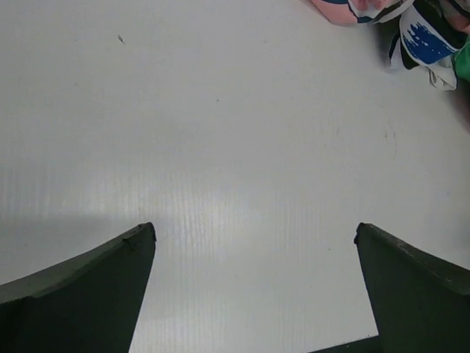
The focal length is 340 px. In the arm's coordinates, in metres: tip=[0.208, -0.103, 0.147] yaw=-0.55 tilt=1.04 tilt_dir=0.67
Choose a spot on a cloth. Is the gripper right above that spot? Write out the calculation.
Cloth: pixel (467, 57)
Spot straight below the gripper: (169, 221)
Gap right in the image ~ 0.371 m
Gap up in the image ~ 0.206 m
Image right, in the arm's axes = (cos(yaw), sin(yaw)) = (cos(-0.55), sin(-0.55)) = (0.853, -0.523)
Image up, in the arm's axes = (-sin(yaw), cos(yaw)) = (0.523, 0.853)
Move = gap right * image right + gap up * image up = 0.371 * (0.853, -0.523) + 0.206 * (0.523, 0.853) = (0.424, -0.018) m
Goal = tip + move = (0.208, -0.103) + (0.424, -0.018) = (0.632, -0.121) m
Distance to move = sqrt(0.424**2 + (-0.018)**2) = 0.424 m
Lined up (within 0.02 m)? 0.424 >= 0.02, so no
